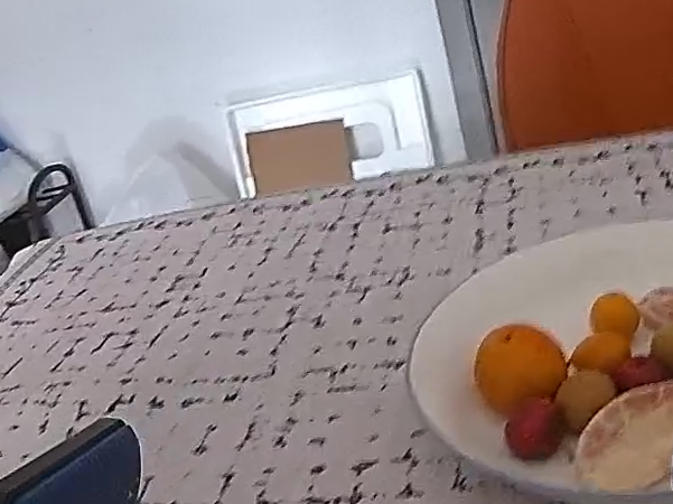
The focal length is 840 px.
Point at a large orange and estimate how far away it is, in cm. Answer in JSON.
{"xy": [519, 364], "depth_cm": 34.8}
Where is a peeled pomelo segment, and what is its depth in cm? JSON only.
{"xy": [631, 439], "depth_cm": 30.9}
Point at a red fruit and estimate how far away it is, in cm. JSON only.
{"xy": [536, 429], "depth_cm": 32.3}
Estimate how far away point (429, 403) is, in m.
0.333
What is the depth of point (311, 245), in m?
0.589
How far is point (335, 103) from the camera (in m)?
1.922
